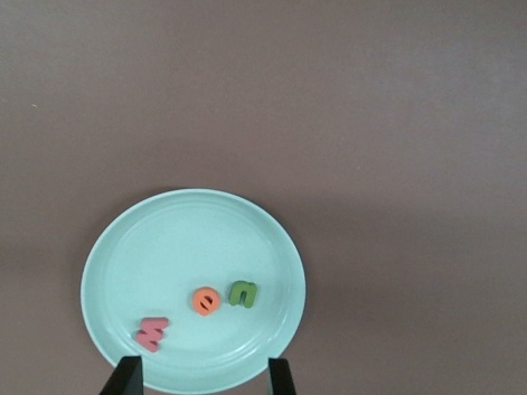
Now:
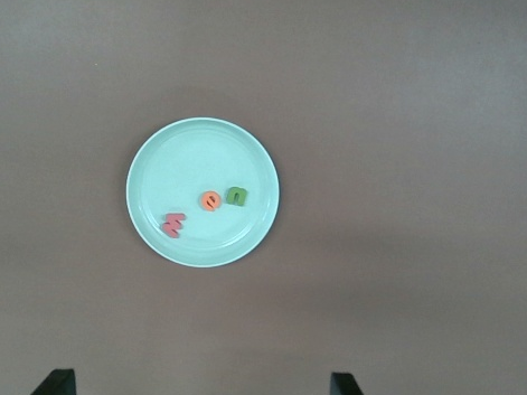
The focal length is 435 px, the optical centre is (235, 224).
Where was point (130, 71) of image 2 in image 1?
[87, 116]
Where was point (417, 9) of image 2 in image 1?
[503, 34]
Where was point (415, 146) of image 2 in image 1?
[489, 221]
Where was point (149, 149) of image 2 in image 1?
[115, 232]
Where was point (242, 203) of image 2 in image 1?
[250, 303]
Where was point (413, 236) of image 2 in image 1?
[479, 339]
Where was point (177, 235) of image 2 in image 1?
[156, 348]
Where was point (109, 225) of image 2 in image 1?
[58, 334]
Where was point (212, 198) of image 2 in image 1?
[207, 298]
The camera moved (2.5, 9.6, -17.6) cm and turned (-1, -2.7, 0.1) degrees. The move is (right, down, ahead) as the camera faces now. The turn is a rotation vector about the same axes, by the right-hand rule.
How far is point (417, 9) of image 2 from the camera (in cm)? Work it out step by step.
Same point in image 1: (503, 34)
Lens distortion: small
Without the rotation = (503, 34) rotated by (1, 2.7, -0.1) degrees = (534, 18)
Parallax in x = 534 - 417 = 117 px
Pixels from centre = 534 - 235 = 299 px
Depth = (focal length * move right - pixels from centre * move ahead) / parallax = (435 * 2.5 - 299 * (-17.6)) / 117 = (1087.5 - (-5262.4)) / 117 = 6349.9 / 117 = 54.3 cm
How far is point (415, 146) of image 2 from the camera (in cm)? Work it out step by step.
Same point in image 1: (489, 221)
Lens distortion: small
Without the rotation = (489, 221) rotated by (1, 2.7, -0.1) degrees = (517, 213)
Parallax in x = 517 - 415 = 102 px
Pixels from centre = 517 - 235 = 282 px
Depth = (focal length * move right - pixels from centre * move ahead) / parallax = (435 * 2.5 - 282 * (-17.6)) / 102 = (1087.5 - (-4963.2)) / 102 = 6050.7 / 102 = 59.3 cm
